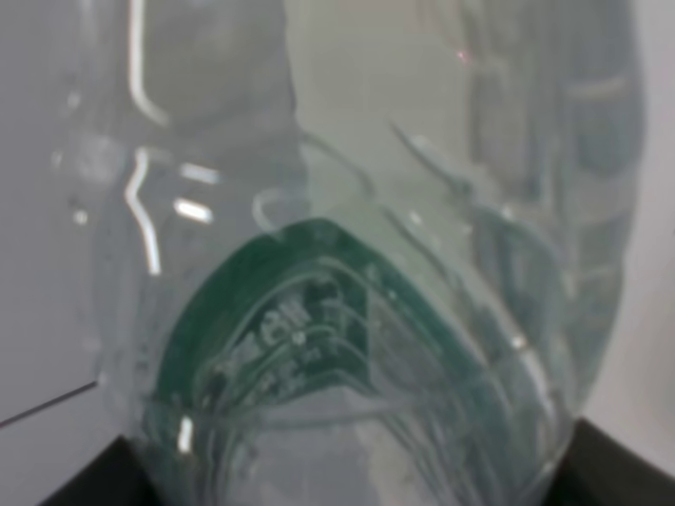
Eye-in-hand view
Is point <5, 448> more than 18 in from where the picture was taken? no
Please tell me the depth of point <612, 373> as seen from the camera. 12.3 in
distance from camera to point <629, 366>? 11.7 in
Which is nearest the camera out of point <650, 284> and point <8, 439>? point <650, 284>
the depth at point <659, 271>? 10.1 in
depth of point <8, 456> 12.6 in
